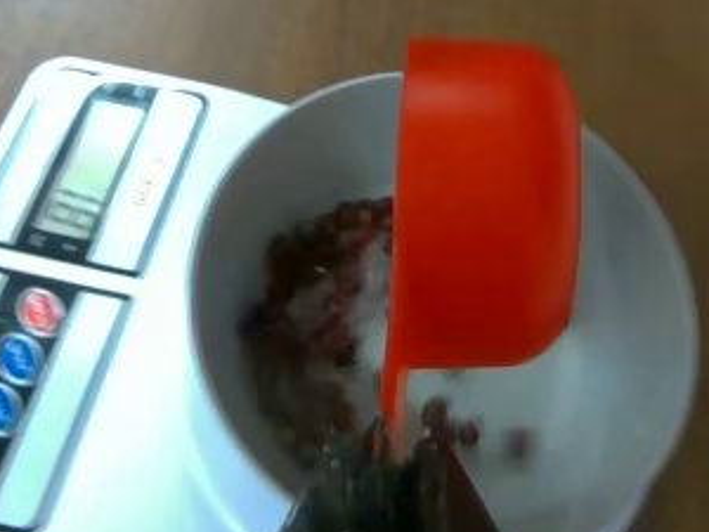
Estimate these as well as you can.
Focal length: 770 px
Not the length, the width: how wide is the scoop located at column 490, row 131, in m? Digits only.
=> 0.026
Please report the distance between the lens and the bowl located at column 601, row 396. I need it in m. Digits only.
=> 0.207
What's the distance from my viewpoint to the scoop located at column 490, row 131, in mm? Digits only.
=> 103
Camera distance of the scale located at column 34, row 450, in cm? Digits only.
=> 20.4
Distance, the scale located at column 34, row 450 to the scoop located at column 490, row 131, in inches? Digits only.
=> 6.6
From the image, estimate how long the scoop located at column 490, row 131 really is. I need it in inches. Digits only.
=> 1.9
